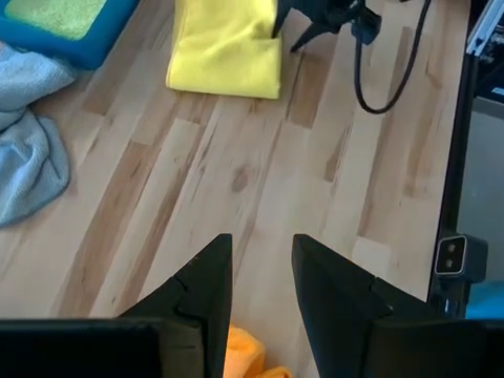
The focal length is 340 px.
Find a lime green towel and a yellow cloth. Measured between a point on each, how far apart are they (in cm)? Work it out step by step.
Lime green towel: pixel (64, 17), depth ~ 47.5 cm
Yellow cloth: pixel (226, 56), depth ~ 44.7 cm
Offset across the image ~ 23.9 cm
Depth offset = 47.5 - 44.7 = 2.8 cm
Distance = sqrt(offset across the image**2 + depth offset**2) = sqrt(23.9**2 + 2.8**2) = 24.1 cm
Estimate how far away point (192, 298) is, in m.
0.065
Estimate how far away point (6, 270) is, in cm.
38.5
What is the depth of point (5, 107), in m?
0.404
